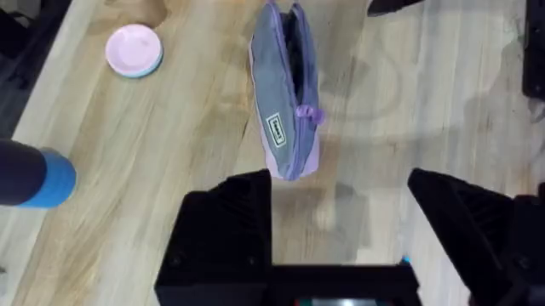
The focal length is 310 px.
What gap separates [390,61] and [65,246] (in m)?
0.519

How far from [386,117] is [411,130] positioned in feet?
0.130

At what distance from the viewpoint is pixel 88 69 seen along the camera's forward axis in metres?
0.460

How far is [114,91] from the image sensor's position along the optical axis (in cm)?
45.3

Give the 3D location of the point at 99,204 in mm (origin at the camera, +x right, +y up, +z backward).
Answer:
(-229, -65, -416)

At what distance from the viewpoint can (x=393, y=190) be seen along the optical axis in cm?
42.1

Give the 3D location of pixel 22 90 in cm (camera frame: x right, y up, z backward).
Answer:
(-103.6, 27.6, -129.7)

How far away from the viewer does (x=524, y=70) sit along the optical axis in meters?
0.456

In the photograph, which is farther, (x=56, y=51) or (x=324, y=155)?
(x=56, y=51)

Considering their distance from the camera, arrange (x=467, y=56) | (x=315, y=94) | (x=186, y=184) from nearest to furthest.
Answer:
(x=315, y=94) < (x=186, y=184) < (x=467, y=56)

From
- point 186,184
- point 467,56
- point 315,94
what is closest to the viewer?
point 315,94

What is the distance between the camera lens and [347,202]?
0.417 metres

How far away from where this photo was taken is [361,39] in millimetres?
472

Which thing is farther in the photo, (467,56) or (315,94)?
(467,56)

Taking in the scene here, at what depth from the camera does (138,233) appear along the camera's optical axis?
40.8cm

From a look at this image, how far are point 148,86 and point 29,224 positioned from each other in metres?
0.244

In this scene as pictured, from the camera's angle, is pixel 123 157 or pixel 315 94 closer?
pixel 315 94

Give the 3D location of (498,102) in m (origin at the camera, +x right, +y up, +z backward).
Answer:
(0.332, 0.078, -0.450)

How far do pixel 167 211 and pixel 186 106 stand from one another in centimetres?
15.0

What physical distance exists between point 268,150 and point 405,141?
195 mm

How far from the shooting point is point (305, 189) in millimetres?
421

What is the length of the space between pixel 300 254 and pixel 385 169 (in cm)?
16.4

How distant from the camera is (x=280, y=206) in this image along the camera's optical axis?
1.361 feet
